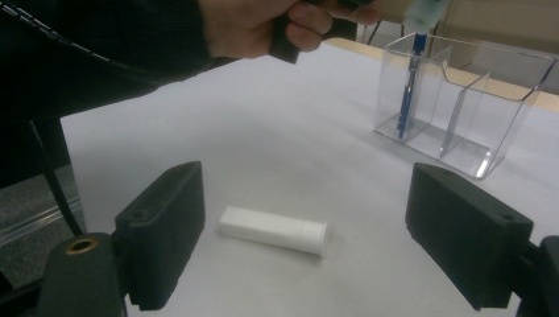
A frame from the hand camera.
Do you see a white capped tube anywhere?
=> yes
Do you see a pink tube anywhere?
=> no
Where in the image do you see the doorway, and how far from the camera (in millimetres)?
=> This image doesn't seem to have a doorway in it.
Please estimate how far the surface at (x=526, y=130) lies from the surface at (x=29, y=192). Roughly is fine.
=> 1893 millimetres
